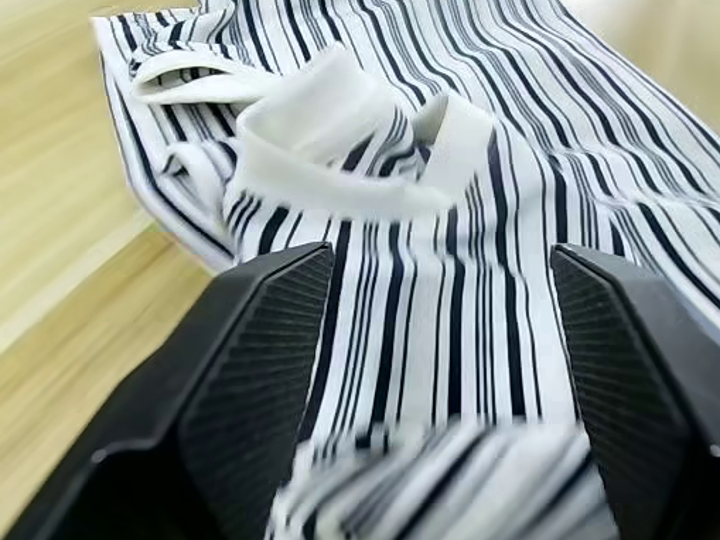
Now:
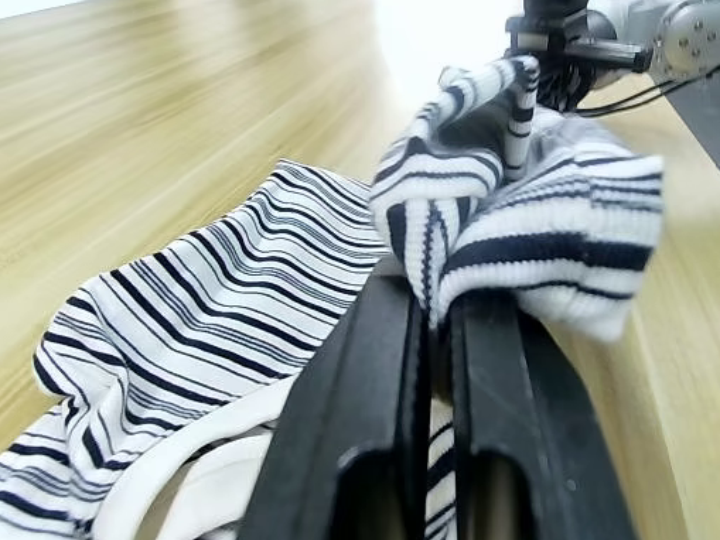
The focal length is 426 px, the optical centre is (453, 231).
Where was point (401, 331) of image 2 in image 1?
moved
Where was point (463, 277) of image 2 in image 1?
moved
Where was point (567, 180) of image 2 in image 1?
moved
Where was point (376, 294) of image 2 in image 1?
moved
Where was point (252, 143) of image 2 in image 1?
out of view
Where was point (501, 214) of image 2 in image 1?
moved
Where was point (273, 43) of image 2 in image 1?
out of view
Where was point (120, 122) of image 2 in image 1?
out of view
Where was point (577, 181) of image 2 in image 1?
moved
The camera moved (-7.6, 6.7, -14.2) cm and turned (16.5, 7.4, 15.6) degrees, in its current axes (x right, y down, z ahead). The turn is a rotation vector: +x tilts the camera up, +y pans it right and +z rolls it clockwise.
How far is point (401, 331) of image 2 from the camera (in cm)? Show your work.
In image 1: it moved, so can't triangulate
Depth by eye ≈ 6.2 cm
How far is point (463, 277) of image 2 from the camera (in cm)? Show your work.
In image 1: it moved, so can't triangulate
Depth by eye ≈ 6.9 cm
